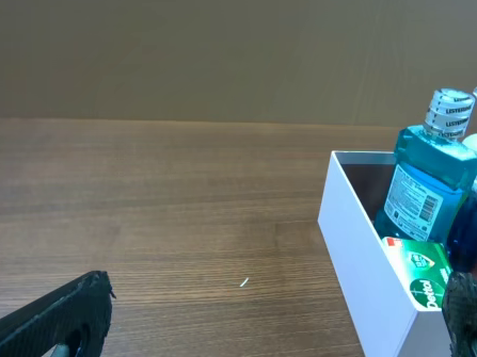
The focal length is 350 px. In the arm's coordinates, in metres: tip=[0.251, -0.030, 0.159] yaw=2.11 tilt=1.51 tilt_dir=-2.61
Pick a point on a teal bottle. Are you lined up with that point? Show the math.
Teal bottle: at (435, 161)
Going straight down, the gripper lands: below the picture
Gap right in the picture ~ 0.138 m
Gap up in the picture ~ 0.189 m
Picture right, in the arm's axes = (cos(yaw), sin(yaw)) = (cos(2.11), sin(2.11)) = (-0.513, 0.858)
Picture up, in the arm's axes = (-sin(yaw), cos(yaw)) = (-0.858, -0.513)
Move = gap right * picture right + gap up * picture up = 0.138 * (-0.513, 0.858) + 0.189 * (-0.858, -0.513) = (-0.233, 0.021) m
New position = tip + move = (0.251, -0.030) + (-0.233, 0.021) = (0.018, -0.009) m
Distance to move = sqrt((-0.233)**2 + 0.021**2) = 0.234 m
Lined up (within 0.02 m)? 0.234 >= 0.02, so no
